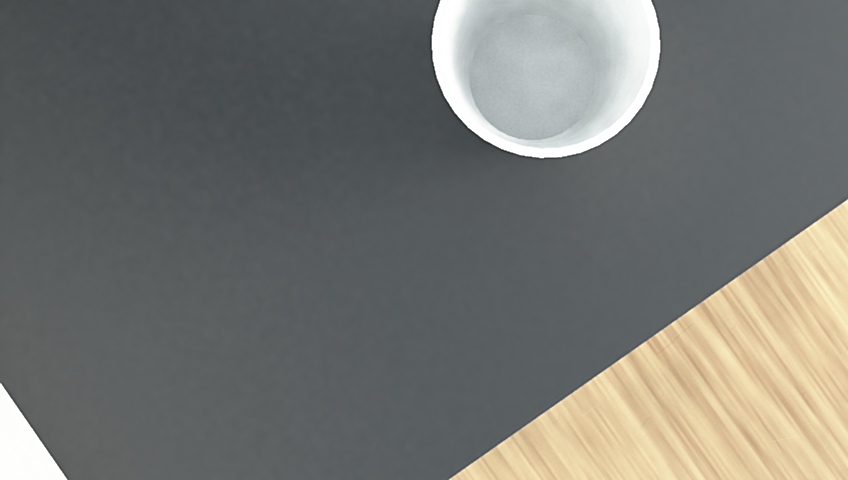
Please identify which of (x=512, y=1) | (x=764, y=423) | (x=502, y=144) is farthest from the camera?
(x=764, y=423)

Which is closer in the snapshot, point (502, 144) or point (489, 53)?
point (502, 144)

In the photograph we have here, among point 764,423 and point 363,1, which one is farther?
point 764,423

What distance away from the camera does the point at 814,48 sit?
893 mm

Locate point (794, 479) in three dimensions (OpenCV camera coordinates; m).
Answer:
(0.260, 0.168, 1.560)

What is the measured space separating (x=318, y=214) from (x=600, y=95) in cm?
12.2

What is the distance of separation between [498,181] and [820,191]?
12.9cm

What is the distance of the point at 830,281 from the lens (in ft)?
5.138

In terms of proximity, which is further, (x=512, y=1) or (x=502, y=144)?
(x=512, y=1)

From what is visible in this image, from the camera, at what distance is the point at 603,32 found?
0.856m

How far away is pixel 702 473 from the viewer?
156.0cm

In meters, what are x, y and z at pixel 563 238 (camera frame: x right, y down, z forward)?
(0.056, -0.001, 0.890)

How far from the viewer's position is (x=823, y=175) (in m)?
0.891

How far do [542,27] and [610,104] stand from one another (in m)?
0.068

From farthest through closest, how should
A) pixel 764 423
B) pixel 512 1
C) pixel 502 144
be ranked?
1. pixel 764 423
2. pixel 512 1
3. pixel 502 144

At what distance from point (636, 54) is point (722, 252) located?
115mm

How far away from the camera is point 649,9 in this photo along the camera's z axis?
788 millimetres

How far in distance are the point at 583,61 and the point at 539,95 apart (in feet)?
0.073

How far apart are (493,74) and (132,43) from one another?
0.477 ft

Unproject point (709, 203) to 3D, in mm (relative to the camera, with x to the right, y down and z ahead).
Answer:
(114, -15, 891)

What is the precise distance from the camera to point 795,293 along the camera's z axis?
61.65 inches

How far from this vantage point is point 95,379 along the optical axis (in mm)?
888

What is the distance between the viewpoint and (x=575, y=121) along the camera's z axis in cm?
88.8
